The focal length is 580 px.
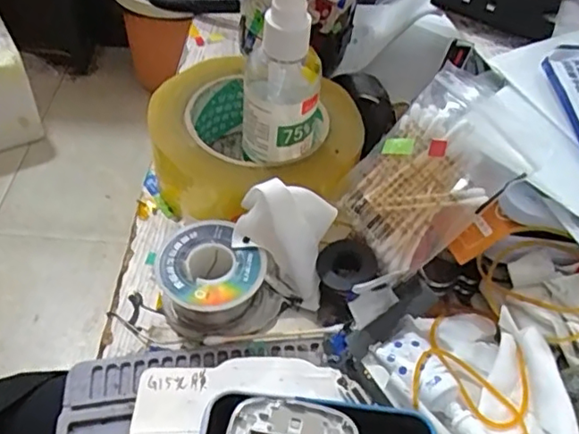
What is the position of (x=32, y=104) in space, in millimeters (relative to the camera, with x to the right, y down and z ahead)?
(-590, -260, 1337)

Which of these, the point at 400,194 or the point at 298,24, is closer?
the point at 298,24

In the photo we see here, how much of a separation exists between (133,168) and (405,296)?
1175 millimetres

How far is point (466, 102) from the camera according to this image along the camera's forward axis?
29.5 cm

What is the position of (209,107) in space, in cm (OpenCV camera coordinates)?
(-5.0, -6.8, 36.3)

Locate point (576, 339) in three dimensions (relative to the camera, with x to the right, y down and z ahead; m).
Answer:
(0.137, 0.059, 0.278)

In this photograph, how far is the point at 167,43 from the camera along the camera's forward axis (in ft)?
4.352

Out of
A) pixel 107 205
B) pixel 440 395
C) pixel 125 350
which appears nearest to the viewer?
pixel 440 395

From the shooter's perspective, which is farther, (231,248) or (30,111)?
(30,111)

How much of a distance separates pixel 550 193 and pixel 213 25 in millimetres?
307

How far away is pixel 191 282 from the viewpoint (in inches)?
10.95

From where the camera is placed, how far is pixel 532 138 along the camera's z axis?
27.6 cm

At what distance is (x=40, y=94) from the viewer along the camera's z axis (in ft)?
5.148

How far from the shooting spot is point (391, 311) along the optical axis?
0.288m

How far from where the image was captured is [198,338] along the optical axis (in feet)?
0.947

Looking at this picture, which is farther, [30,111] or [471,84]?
[30,111]

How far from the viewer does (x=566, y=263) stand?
29.5 centimetres

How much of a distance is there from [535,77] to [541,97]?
16 millimetres

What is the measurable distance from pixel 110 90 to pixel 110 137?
27.4cm

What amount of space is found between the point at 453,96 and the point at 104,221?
3.752 feet

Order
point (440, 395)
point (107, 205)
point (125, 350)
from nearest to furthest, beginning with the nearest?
point (440, 395) < point (125, 350) < point (107, 205)

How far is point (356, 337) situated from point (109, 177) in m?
1.191

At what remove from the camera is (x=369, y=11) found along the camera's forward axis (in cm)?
47.5
